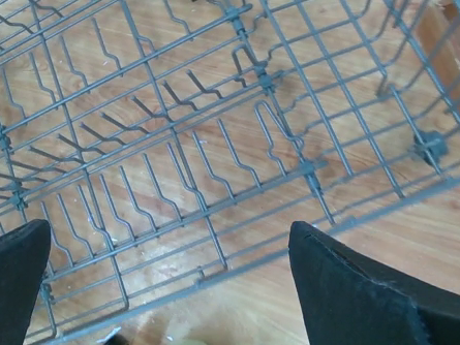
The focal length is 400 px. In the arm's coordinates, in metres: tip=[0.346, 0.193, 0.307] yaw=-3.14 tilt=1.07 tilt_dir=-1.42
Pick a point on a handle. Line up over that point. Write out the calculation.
Handle: at (118, 344)
Where the gripper would land: (247, 246)
Error right in the picture ~ -0.117 m
Error up in the picture ~ -0.093 m
Picture right, in the arm's axes = (cos(yaw), sin(yaw)) = (cos(-3.14), sin(-3.14)) = (-1.000, -0.002)
Picture up, in the arm's axes = (-sin(yaw), cos(yaw)) = (0.002, -1.000)
Move = error right * picture right + error up * picture up = -0.117 * (-1.000, -0.002) + (-0.093) * (0.002, -1.000) = (0.117, 0.093) m
New position = tip + move = (0.346, 0.193) + (0.117, 0.093) = (0.463, 0.286) m
Distance to move = sqrt(0.117**2 + 0.093**2) = 0.149 m
Already lined up (within 0.02 m)? 0.149 >= 0.02, so no
